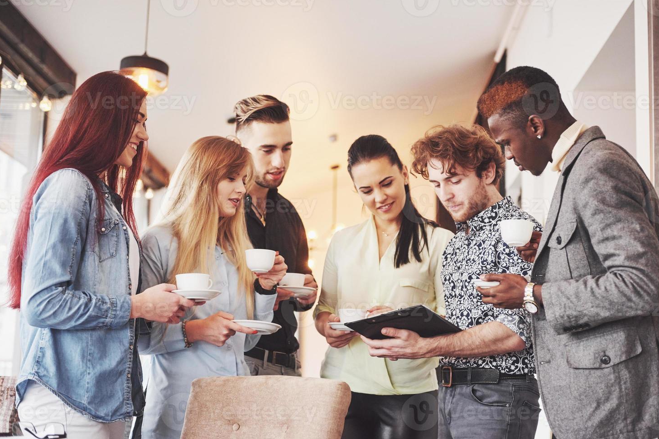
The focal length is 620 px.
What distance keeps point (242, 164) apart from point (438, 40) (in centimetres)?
303

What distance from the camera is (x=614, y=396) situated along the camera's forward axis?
4.30 feet

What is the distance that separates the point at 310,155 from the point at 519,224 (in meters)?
6.02

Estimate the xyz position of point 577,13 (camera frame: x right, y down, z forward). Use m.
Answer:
(1.28, -1.07, 3.19)

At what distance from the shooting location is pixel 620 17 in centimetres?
248

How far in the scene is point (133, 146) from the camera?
1.88 m

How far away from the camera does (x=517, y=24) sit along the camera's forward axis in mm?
4566

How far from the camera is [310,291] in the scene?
2260mm

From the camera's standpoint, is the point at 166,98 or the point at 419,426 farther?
the point at 166,98

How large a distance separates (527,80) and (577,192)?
17.0 inches

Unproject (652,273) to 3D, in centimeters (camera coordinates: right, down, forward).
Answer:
(66, 11, 126)

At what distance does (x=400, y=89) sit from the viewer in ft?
18.9

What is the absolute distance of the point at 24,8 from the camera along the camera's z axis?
172 inches

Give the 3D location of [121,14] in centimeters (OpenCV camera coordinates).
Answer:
(-147, -145, 436)

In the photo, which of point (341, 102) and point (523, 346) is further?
point (341, 102)

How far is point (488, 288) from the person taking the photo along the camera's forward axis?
1.52m

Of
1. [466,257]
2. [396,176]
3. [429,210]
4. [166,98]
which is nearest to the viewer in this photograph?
[466,257]

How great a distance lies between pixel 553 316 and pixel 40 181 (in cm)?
131

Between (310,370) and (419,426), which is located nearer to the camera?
(419,426)

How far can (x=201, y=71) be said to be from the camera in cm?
523

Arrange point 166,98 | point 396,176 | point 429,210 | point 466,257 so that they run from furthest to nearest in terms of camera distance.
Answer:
1. point 429,210
2. point 166,98
3. point 396,176
4. point 466,257

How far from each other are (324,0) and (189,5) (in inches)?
36.5

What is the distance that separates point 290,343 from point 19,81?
3.23m
